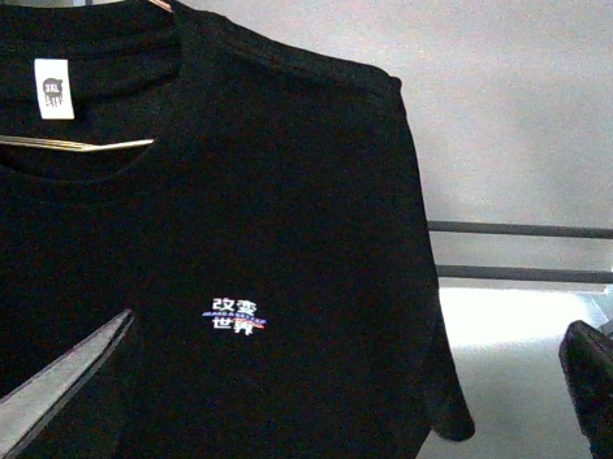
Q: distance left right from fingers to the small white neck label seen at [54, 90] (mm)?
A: Approximately 145 millimetres left.
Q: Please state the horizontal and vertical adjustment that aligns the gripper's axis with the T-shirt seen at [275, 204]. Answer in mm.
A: Move 24 millimetres left and 74 millimetres down.
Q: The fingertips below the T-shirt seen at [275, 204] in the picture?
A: Yes.
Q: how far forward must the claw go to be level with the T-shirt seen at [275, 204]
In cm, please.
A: 20.3 centimetres more.
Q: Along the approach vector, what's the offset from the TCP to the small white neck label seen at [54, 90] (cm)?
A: 20.7 centimetres in the pointing direction.
